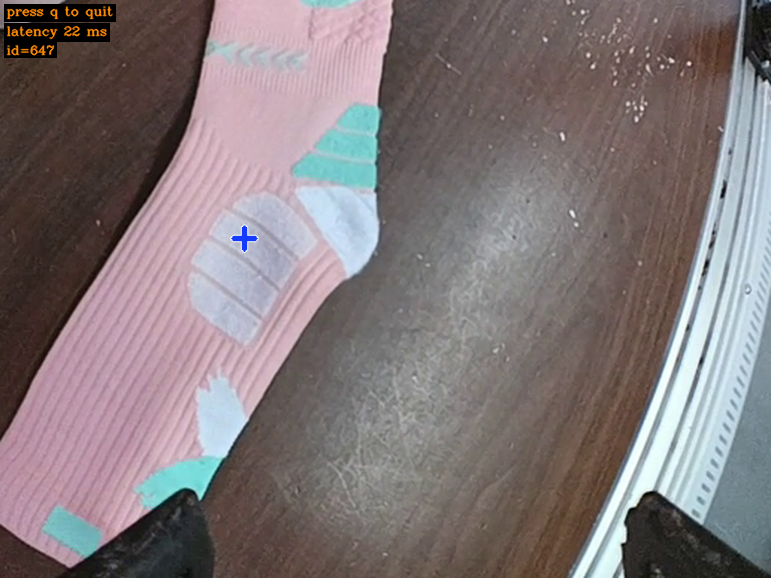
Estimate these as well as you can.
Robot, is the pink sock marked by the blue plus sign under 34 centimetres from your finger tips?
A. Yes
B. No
A
